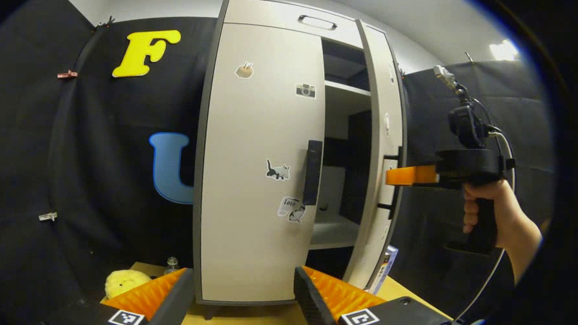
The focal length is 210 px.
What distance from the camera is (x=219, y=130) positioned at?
39.2cm

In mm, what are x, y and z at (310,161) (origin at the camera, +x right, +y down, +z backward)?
(43, -3, -414)

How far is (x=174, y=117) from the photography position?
69.2cm

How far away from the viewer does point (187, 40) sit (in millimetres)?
688

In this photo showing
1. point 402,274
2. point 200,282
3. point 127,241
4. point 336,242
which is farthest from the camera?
point 402,274

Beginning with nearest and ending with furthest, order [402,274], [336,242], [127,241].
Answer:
[336,242] → [127,241] → [402,274]

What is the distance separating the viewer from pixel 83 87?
0.506 meters

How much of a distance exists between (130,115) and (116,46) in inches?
17.46

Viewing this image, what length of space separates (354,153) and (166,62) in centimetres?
87.1

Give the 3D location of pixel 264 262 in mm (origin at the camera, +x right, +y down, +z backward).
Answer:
(-48, 269, -437)

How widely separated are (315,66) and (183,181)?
2.104ft

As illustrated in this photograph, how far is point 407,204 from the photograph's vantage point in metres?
0.845

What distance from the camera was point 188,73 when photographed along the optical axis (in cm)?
70.2

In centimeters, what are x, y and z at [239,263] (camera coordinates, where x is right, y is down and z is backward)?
(-10.4, 26.7, -41.9)

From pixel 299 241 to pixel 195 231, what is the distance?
241mm

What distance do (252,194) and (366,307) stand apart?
360 millimetres

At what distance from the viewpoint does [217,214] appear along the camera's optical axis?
1.309 feet

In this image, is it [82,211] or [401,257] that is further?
[401,257]

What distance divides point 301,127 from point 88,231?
1005 millimetres

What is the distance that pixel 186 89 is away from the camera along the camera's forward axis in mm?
702

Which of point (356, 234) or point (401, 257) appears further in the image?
point (401, 257)

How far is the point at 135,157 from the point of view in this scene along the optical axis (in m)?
0.646

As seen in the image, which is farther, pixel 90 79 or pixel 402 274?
pixel 402 274
